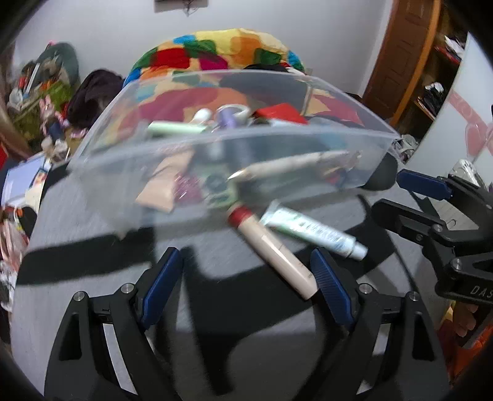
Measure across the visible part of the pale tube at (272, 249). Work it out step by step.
Real span ~ 1.6 cm
Edges: (263, 259), (281, 242)
Apparent span = sqrt((281 - 263)**2 + (259 - 242)**2) = 25 px
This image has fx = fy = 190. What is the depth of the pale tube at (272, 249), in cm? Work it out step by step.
Depth = focal length * real span / apparent span = 190 * 1.6 / 25 = 12.2 cm
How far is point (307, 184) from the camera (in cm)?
14.8
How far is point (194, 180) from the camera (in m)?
0.11
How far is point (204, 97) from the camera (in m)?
0.21
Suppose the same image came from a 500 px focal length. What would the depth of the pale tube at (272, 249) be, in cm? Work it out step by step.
Depth = focal length * real span / apparent span = 500 * 1.6 / 25 = 32.0 cm
